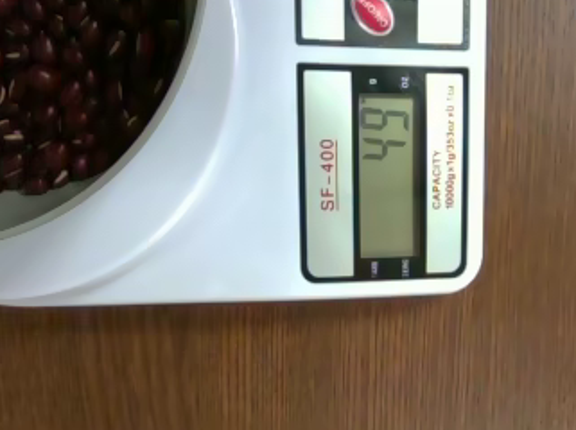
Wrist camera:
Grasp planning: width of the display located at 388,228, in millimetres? 19 millimetres
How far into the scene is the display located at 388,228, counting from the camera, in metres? 0.192 metres
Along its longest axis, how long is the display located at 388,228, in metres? 0.052 metres
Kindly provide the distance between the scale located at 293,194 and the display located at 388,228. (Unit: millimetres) 33 millimetres
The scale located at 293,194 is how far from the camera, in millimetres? 185 millimetres
